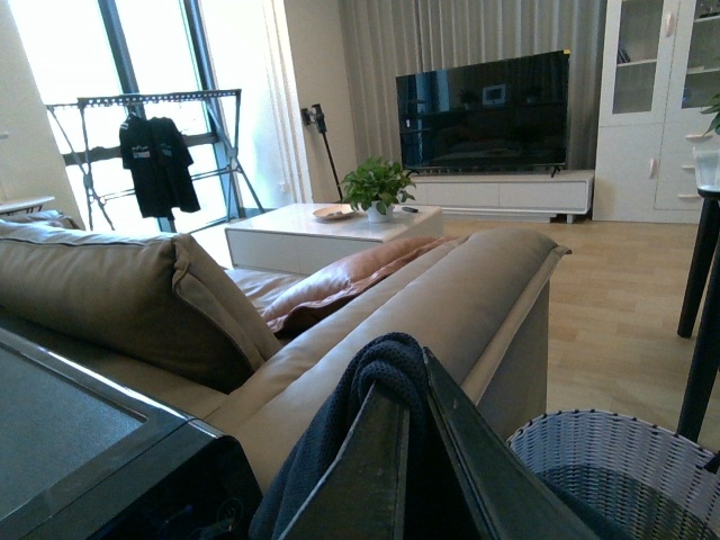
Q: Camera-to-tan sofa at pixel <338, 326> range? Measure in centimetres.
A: 72.5
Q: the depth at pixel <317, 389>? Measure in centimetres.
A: 53.8
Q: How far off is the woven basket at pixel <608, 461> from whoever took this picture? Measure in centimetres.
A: 91.1
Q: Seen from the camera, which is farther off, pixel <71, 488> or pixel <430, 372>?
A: pixel <71, 488>
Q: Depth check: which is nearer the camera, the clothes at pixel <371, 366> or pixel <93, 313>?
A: clothes at pixel <371, 366>
